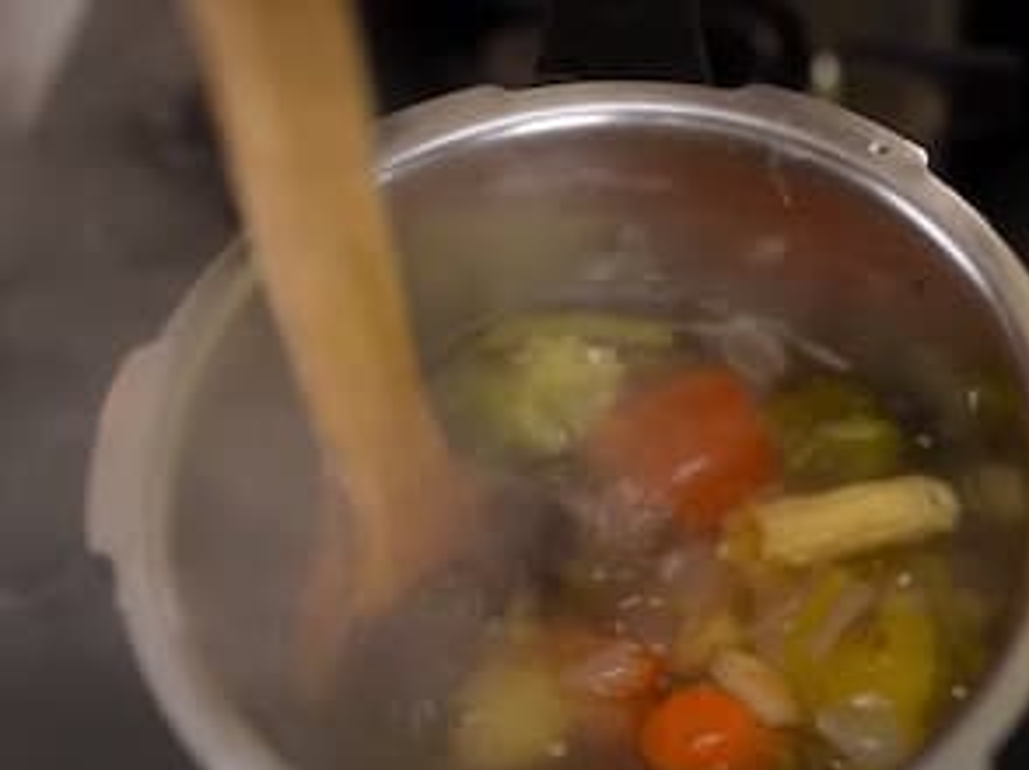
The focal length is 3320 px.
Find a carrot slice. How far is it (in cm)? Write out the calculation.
Pixel: (687, 446)
Edge pixels: (593, 435), (775, 453)
Apparent span = √((775 − 593)² + (453 − 435)²) = 183 px
Real span ≈ 4.2 cm
Distance = focal length × real span ÷ apparent span = 3320 × 4.2 ÷ 183 = 76.2 cm
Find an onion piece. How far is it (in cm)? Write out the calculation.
Pixel: (866, 736)
Edge pixels: (817, 712), (904, 757)
Apparent span = √((904 − 817)² + (757 − 712)²) = 98 px
Real span ≈ 2.1 cm
Distance = focal length × real span ÷ apparent span = 3320 × 2.1 ÷ 98 = 71.1 cm
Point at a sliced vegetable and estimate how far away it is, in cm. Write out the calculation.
Pixel: (855, 519)
Edge pixels: (761, 537), (957, 502)
Apparent span = √((957 − 761)² + (537 − 502)²) = 199 px
Real span ≈ 4.4 cm
Distance = focal length × real span ÷ apparent span = 3320 × 4.4 ÷ 199 = 73.4 cm
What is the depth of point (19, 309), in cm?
82.8
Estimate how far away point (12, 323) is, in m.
0.824
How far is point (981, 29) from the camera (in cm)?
89.5
